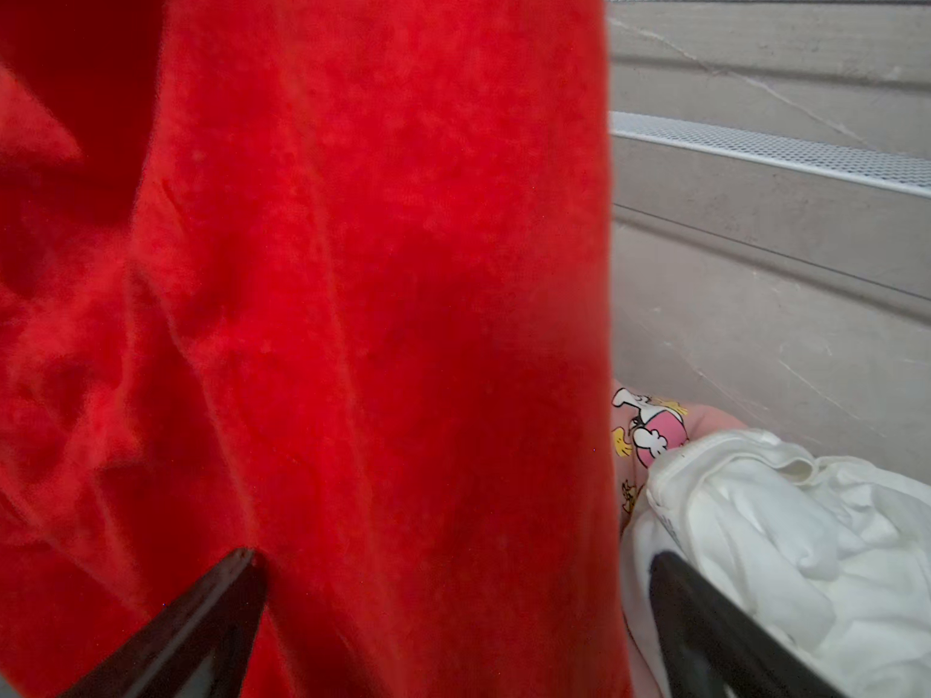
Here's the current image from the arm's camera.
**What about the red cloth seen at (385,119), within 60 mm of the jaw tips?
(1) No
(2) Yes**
(1) No

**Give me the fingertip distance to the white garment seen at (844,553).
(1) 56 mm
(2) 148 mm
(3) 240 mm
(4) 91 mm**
(3) 240 mm

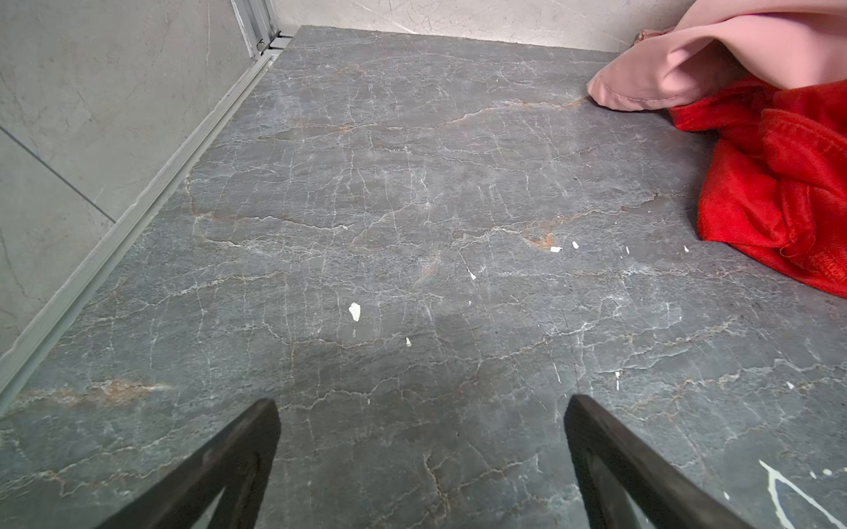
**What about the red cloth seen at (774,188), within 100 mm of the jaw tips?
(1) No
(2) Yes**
(1) No

